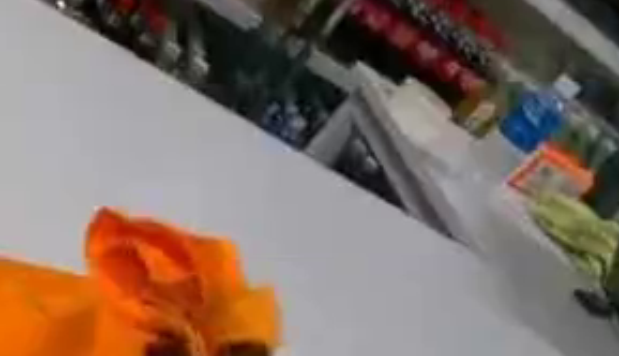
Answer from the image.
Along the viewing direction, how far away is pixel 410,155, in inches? It's 43.6 inches away.
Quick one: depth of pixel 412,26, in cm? Its depth is about 154.7 centimetres.
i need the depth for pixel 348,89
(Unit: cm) Estimated at 148.0 centimetres.
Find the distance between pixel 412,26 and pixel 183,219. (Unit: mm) My estimate is 1169 millimetres.
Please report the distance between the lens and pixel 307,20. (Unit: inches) Approximately 52.6 inches.
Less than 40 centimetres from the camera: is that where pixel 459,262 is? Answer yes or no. No.
